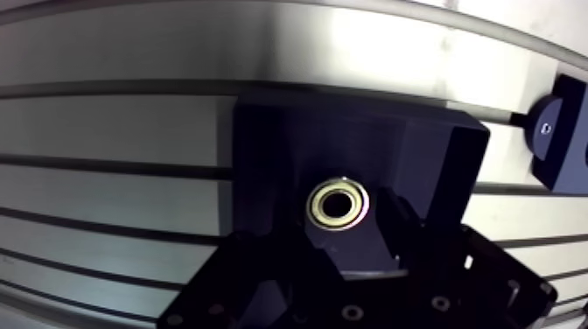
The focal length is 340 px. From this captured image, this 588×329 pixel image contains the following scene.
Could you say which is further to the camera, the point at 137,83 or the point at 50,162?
the point at 50,162

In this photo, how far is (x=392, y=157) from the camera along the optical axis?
6.95 inches

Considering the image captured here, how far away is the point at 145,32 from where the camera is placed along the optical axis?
152 mm

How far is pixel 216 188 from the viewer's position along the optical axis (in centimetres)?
19.4

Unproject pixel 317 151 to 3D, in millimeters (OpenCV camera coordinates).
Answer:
(18, -8, 173)

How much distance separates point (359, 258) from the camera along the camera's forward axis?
20.9cm

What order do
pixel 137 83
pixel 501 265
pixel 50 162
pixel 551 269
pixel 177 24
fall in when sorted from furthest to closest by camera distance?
pixel 551 269 → pixel 50 162 → pixel 137 83 → pixel 177 24 → pixel 501 265

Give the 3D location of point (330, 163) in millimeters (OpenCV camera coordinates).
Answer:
(26, -3, 176)

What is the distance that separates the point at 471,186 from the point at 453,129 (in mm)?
33

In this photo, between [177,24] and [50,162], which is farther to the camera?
[50,162]

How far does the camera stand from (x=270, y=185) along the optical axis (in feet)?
0.597

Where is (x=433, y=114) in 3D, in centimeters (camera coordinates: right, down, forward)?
(7.6, -2.7, 15.4)

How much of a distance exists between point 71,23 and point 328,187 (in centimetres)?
16.9

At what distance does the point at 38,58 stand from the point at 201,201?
5.38 inches

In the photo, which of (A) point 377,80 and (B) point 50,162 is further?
(B) point 50,162

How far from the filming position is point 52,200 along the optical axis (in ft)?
0.655

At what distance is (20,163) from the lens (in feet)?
0.621

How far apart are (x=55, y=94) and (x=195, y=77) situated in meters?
0.095

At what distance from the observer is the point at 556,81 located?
0.520 feet

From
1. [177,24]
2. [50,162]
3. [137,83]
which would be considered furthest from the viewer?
[50,162]

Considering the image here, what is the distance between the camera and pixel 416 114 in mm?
153

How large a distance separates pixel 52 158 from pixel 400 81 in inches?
8.82

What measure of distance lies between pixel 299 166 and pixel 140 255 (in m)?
0.134
